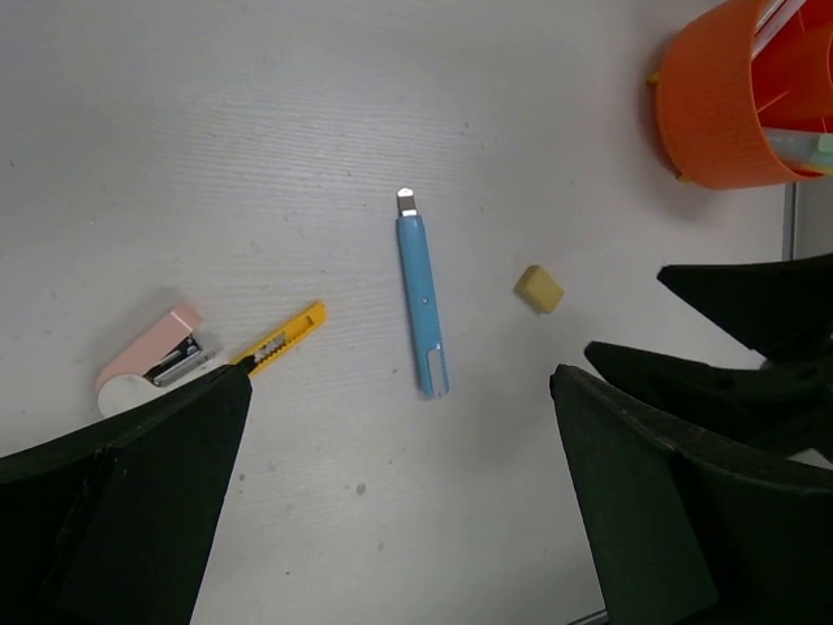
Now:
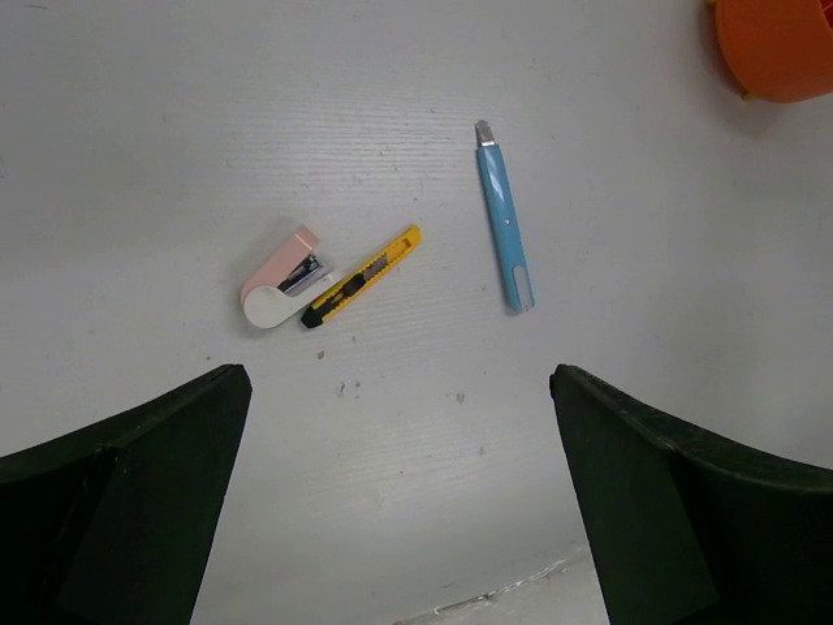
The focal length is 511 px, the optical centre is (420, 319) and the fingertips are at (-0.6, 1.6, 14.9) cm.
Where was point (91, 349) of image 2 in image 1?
out of view
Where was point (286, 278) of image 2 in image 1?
[156, 363]
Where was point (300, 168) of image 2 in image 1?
[186, 232]
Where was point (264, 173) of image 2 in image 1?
[141, 236]
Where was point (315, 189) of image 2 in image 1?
[204, 256]
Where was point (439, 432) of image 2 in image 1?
[334, 528]
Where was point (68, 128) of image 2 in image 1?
out of view
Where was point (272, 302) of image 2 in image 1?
[134, 394]
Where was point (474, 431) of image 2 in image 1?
[375, 527]
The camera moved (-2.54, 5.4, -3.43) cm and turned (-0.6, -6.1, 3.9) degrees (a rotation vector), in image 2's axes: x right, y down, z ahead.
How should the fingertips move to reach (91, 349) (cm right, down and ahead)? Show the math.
Match in image 1: out of view, so can't triangulate
Estimated depth ≈ 29.6 cm
Right of the camera ≈ -19.3 cm
Down from the camera ≈ 1.7 cm
Offset = (right, down, depth) - fingertips = (-19.3, 1.7, 29.6) - (-0.6, 1.6, 14.9) = (-18.7, 0.1, 14.7) cm
Between the fingers? no
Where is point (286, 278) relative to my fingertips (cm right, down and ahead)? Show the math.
Match in image 1: (156, 363)
Lens distortion: small
With the camera's turn undone = (156, 363) rotated by (0.6, 6.1, -3.9) degrees = (225, 371)
Parallax in y = 371 - 278 = 93 px
Pixels from centre = 371 - 319 = 52 px
Depth = (focal length · move down - pixels from centre · move ahead) / parallax = (511 · 5.4 - 52 · (-3.43)) / 93 = (2759.4 - (-178.36)) / 93 = 2937.76 / 93 = 31.6 cm
Right of the camera = (x - centre x) · depth / focal length = (286 - 420) · 31.6 / 511 = -8.3 cm
Down from the camera = (y - centre y) · depth / focal length = (278 - 319) · 31.6 / 511 = -2.5 cm
Offset = (right, down, depth) - fingertips = (-8.3, -2.5, 31.6) - (-0.6, 1.6, 14.9) = (-7.7, -4.1, 16.7) cm
Between the fingers? no
